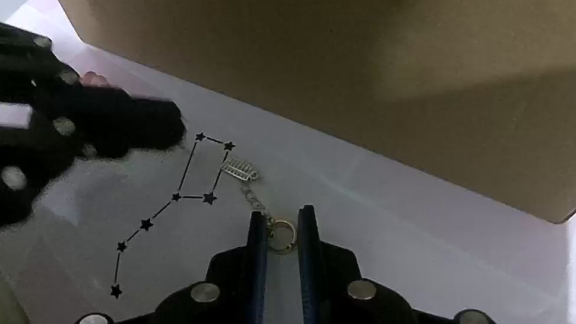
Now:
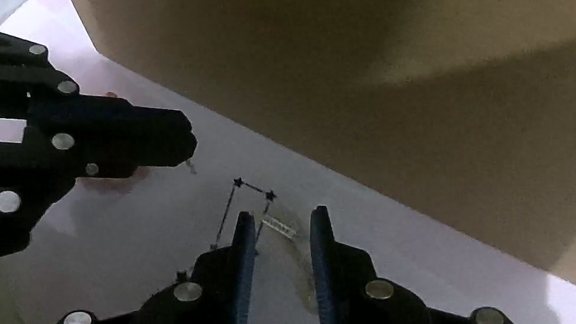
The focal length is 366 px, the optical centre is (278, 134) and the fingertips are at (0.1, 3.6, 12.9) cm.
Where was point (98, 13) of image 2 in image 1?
[87, 5]
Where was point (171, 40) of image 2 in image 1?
[158, 25]
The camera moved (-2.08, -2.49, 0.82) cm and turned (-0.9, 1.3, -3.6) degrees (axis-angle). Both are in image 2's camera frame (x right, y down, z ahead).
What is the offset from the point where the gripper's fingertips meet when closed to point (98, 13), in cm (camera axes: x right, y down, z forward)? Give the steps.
Match in image 1: (87, 5)
Lens distortion: too large to triangulate
Depth by eye ≈ 17.2 cm
Right of the camera ≈ -9.7 cm
Down from the camera ≈ -6.5 cm
From the fingertips = (right, down, depth) - fingertips = (-9.7, -6.5, 17.2) - (0.1, 3.6, 12.9) = (-9.8, -10.1, 4.3) cm
Between the fingers? no
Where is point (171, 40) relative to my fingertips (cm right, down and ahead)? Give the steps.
Match in image 1: (158, 25)
Lens distortion: too large to triangulate
Depth by eye ≈ 14.9 cm
Right of the camera ≈ -4.6 cm
Down from the camera ≈ -4.1 cm
From the fingertips = (right, down, depth) - fingertips = (-4.6, -4.1, 14.9) - (0.1, 3.6, 12.9) = (-4.7, -7.7, 2.0) cm
Between the fingers? no
